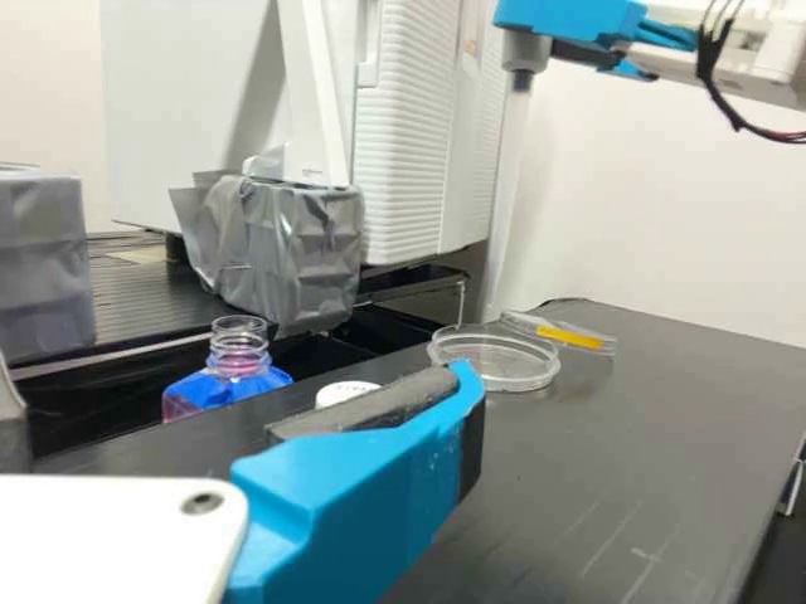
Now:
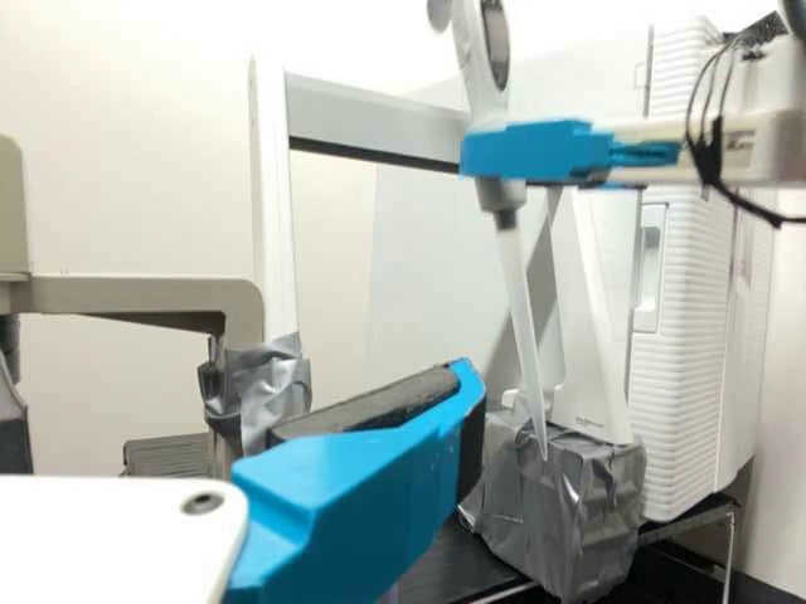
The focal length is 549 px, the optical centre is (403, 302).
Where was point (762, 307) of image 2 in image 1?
[497, 99]
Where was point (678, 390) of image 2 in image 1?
[396, 143]
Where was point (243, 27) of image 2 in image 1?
out of view
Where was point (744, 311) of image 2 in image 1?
[474, 91]
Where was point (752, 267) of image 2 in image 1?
[483, 51]
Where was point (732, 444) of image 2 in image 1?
[459, 216]
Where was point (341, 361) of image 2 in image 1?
[104, 178]
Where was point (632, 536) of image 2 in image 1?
[354, 277]
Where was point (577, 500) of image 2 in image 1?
[290, 232]
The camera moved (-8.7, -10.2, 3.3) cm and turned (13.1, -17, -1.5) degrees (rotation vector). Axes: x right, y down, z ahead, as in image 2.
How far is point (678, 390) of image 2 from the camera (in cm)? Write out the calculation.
Match in image 1: (396, 143)
Lens distortion: small
Without the rotation = (396, 143) rotated by (-13.1, 17, 1.5) degrees = (563, 272)
Parallax in y = 272 - 390 = -118 px
Pixels from centre = 272 - 302 = -30 px
Depth = (focal length × move down - pixels from centre × move ahead) / parallax = (549 × (-10.2) - (-30) × 3.3) / (-118) = (-5599.8 - (-99)) / (-118) = -5500.8 / (-118) = 46.6 cm
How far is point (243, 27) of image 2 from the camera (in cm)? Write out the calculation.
Match in image 1: out of view, so can't triangulate
Depth by eye ≈ 94.0 cm
